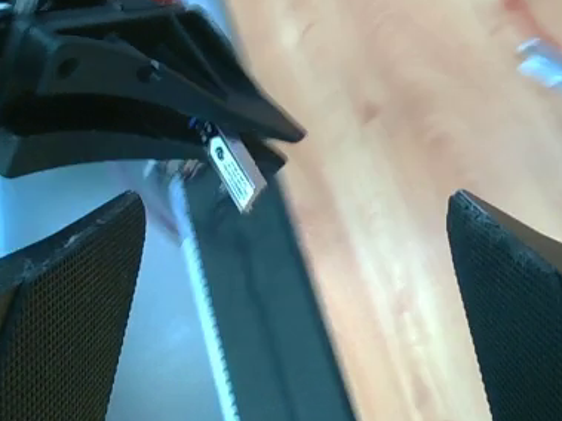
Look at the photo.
Q1. If the gripper moves 20 inches in the direction it points, is it still short of the small grey stub @ (553, 67), or not? Answer yes or no.
A1. No.

Q2. Which way must you shift to be aligned with the small grey stub @ (553, 67): left or right? Tell me briefly.
A2. From what I can see, right.

